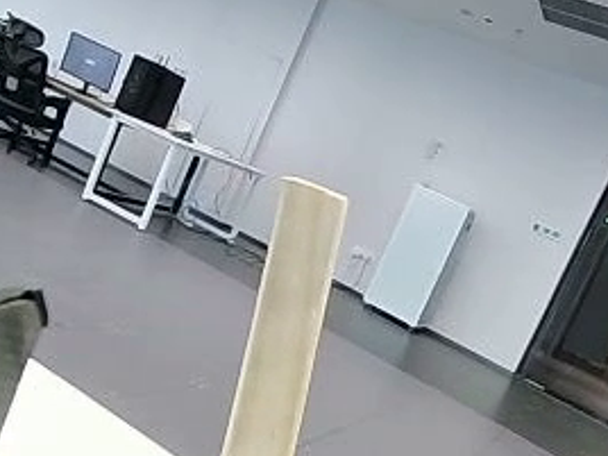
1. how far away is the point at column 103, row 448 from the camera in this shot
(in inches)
19 in
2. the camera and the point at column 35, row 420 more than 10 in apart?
yep
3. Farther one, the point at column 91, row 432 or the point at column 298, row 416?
the point at column 91, row 432
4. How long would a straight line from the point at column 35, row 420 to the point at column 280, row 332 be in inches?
15 in
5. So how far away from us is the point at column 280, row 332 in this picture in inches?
7 in
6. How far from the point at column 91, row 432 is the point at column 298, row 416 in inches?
14 in
